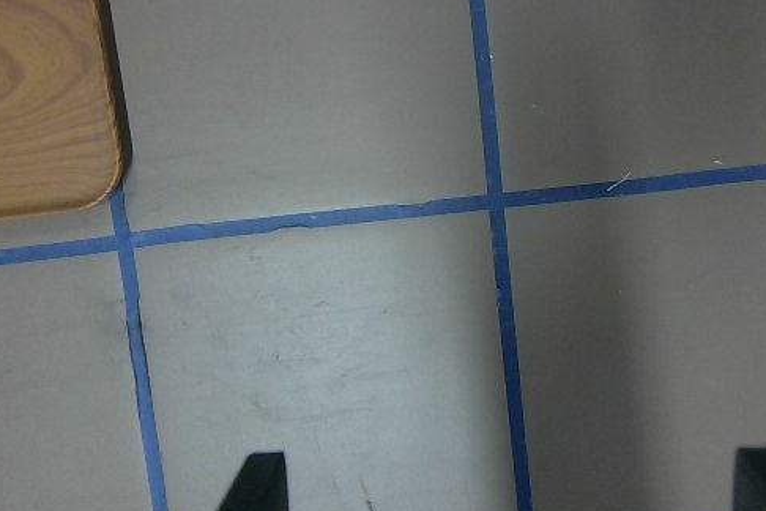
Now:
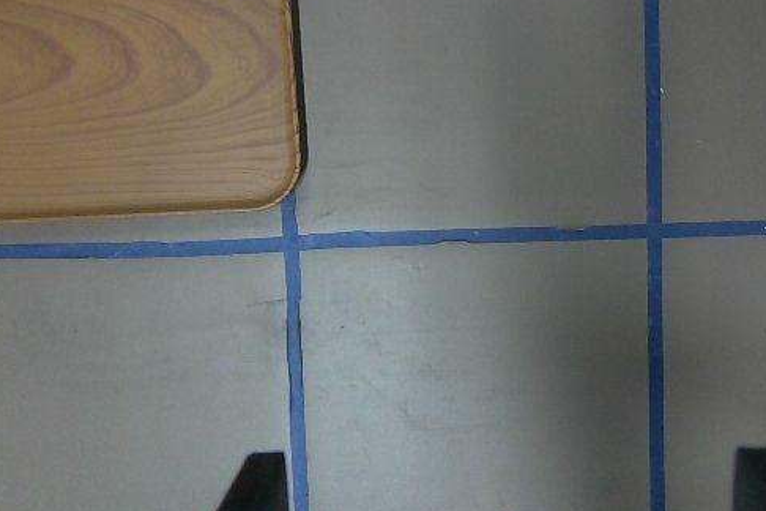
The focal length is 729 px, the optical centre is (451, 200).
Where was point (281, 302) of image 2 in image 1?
[119, 302]
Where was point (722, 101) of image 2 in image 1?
[554, 63]
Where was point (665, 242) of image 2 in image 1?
[508, 212]
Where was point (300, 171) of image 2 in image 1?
[122, 166]
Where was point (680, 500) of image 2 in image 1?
[544, 473]
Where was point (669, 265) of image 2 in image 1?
[513, 235]
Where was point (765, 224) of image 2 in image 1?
[607, 186]
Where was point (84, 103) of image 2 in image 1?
out of view
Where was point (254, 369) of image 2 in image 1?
[98, 373]
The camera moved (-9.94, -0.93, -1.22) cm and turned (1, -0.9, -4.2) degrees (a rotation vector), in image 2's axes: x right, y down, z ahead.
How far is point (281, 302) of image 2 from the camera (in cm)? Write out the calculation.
Same point in image 1: (119, 302)
Lens distortion: small
With the camera's turn undone = (119, 302) rotated by (-1, 0.9, 4.2) degrees = (125, 290)
Parallax in x = 125 - 281 = -156 px
Pixels from centre = 125 - 451 = -326 px
Depth = (focal length × move right - pixels from centre × move ahead) / parallax = (729 × (-9.94) - (-326) × (-1.22)) / (-156) = (-7246.26 - 397.72) / (-156) = -7643.98 / (-156) = 49.0 cm
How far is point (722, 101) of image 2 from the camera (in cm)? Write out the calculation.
Same point in image 1: (554, 63)
Lens distortion: small
With the camera's turn undone = (554, 63) rotated by (-1, 0.9, 4.2) degrees = (575, 84)
Parallax in x = 575 - 722 = -147 px
Pixels from centre = 575 - 451 = 124 px
Depth = (focal length × move right - pixels from centre × move ahead) / parallax = (729 × (-9.94) - 124 × (-1.22)) / (-147) = (-7246.26 - (-151.28)) / (-147) = -7094.98 / (-147) = 48.3 cm
